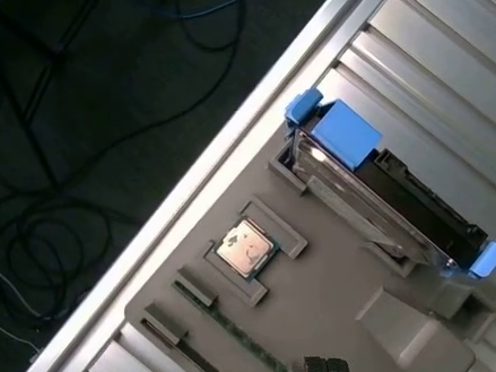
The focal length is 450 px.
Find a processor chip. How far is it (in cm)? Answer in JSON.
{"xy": [244, 249], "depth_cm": 33.4}
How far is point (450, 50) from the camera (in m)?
0.363
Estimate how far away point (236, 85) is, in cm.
118.8
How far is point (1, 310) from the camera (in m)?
1.169
